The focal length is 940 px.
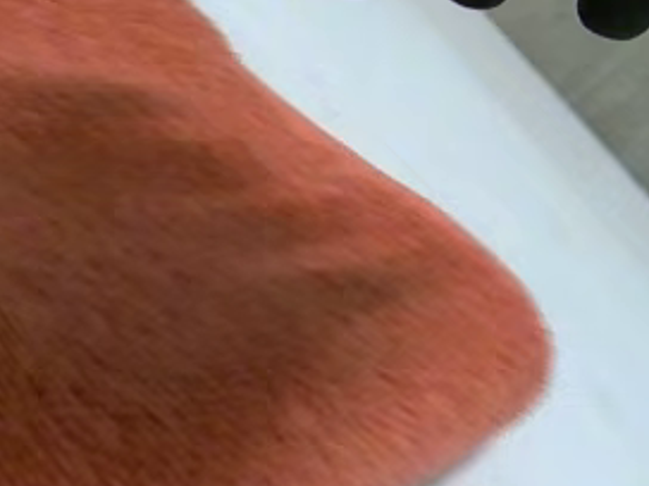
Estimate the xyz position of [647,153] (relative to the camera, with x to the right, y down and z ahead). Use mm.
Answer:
(218, -60, 690)

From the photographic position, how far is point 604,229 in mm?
534

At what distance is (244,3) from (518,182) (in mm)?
168

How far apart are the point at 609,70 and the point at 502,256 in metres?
0.36

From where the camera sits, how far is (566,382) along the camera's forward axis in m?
0.34

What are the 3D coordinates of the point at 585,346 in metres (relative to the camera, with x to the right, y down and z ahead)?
(0.101, 0.041, 0.384)

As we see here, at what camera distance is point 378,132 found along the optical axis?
1.299 ft

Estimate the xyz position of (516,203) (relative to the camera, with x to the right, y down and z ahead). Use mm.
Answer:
(87, -17, 456)

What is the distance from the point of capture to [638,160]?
2.278 feet

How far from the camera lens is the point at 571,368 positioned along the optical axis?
1.172 ft

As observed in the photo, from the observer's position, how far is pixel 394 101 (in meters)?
0.44

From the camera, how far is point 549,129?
614mm

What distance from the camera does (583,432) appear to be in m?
0.33

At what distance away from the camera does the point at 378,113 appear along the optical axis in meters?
0.41
